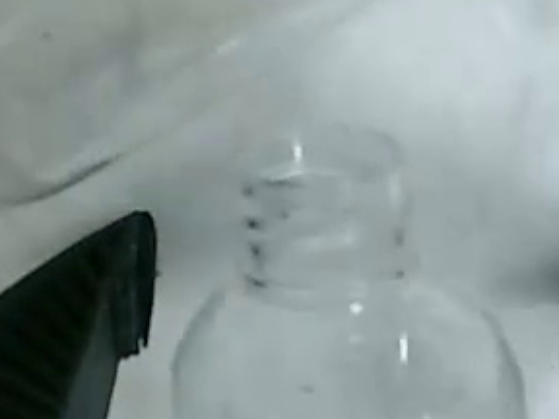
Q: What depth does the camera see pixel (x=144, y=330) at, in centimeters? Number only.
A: 13.6
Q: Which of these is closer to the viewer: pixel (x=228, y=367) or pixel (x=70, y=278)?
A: pixel (x=70, y=278)
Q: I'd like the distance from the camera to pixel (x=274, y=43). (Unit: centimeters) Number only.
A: 12.5
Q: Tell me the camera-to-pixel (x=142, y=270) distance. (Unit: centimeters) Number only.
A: 13.2
